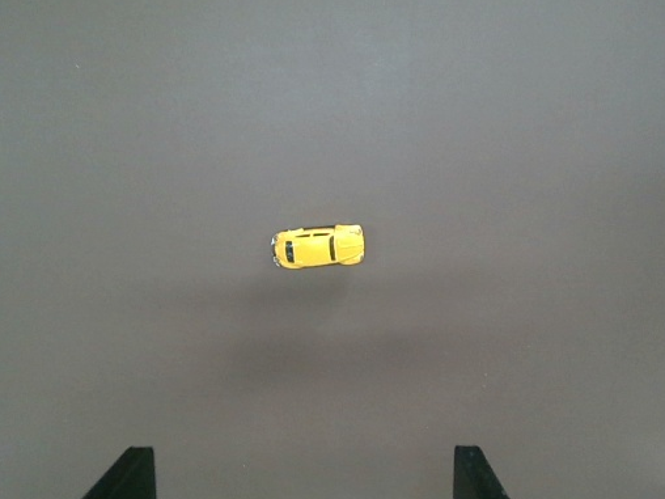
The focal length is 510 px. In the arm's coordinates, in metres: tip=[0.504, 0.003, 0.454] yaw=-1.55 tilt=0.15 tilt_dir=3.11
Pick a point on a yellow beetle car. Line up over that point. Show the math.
Yellow beetle car: at (335, 244)
Going straight down, the gripper lands at: (331, 224)
Offset right in the image ~ 0.005 m
Offset up in the image ~ -0.018 m
Image right, in the arm's axes = (cos(yaw), sin(yaw)) = (cos(-1.55), sin(-1.55)) = (0.021, -1.000)
Image up, in the arm's axes = (-sin(yaw), cos(yaw)) = (1.000, 0.021)
Move = offset right * image right + offset up * image up = 0.005 * (0.021, -1.000) + (-0.018) * (1.000, 0.021) = (-0.018, -0.005) m
Goal = tip + move = (0.504, 0.003) + (-0.018, -0.005) = (0.486, -0.002) m
Distance to move = sqrt((-0.018)**2 + (-0.005)**2) = 0.019 m
Lined up to begin with (within 0.02 m)? 0.019 < 0.02, so yes
